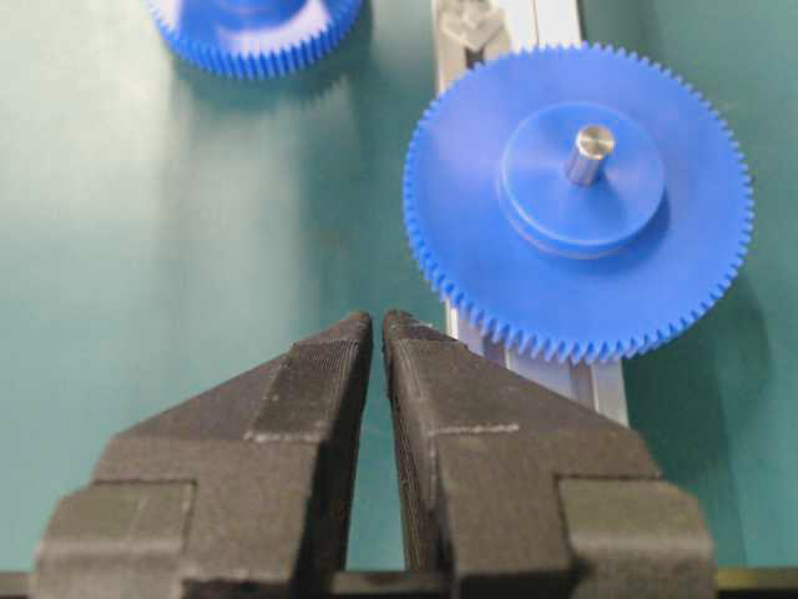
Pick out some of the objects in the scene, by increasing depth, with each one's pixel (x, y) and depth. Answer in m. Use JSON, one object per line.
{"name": "metal shaft", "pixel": [594, 144], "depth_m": 0.253}
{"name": "blue plastic gear", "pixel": [546, 266], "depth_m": 0.269}
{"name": "aluminum rail", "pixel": [466, 33], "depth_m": 0.328}
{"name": "blue plastic gear", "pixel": [242, 39], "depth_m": 0.349}

